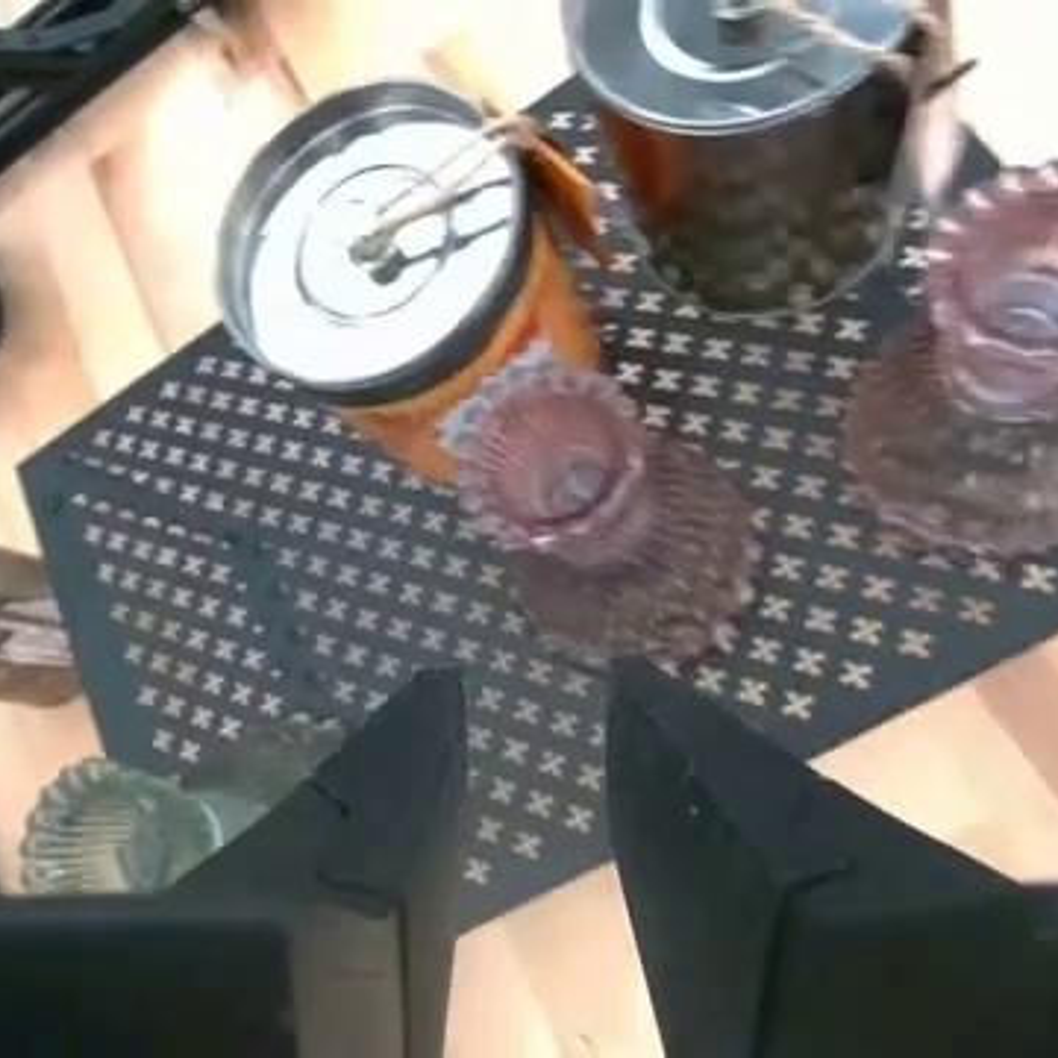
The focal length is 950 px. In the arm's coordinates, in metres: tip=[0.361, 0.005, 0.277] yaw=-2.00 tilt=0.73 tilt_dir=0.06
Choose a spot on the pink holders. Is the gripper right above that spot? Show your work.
Pink holders: pixel (595, 515)
Where the gripper would land: (766, 767)
Gap right in the picture ~ -0.008 m
Gap up in the picture ~ 0.040 m
Picture right, in the arm's axes = (cos(yaw), sin(yaw)) = (cos(-2.00), sin(-2.00)) = (-0.416, -0.909)
Picture up, in the arm's axes = (-sin(yaw), cos(yaw)) = (0.909, -0.416)
Move = gap right * picture right + gap up * picture up = -0.008 * (-0.416, -0.909) + 0.040 * (0.909, -0.416) = (0.040, -0.009) m
Target = tip + move = (0.361, 0.005) + (0.040, -0.009) = (0.401, -0.004) m
Length of the move = sqrt(0.040**2 + (-0.009)**2) = 0.041 m
Lined up (within 0.02 m)? 0.041 >= 0.02, so no
